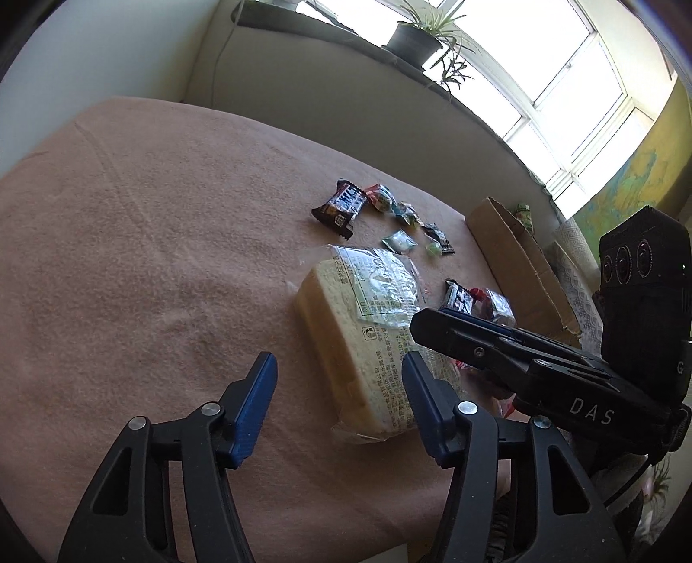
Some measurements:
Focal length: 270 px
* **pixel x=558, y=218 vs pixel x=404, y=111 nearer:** Pixel x=404, y=111
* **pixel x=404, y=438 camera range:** 14.0cm
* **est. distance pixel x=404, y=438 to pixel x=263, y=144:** 29.9cm
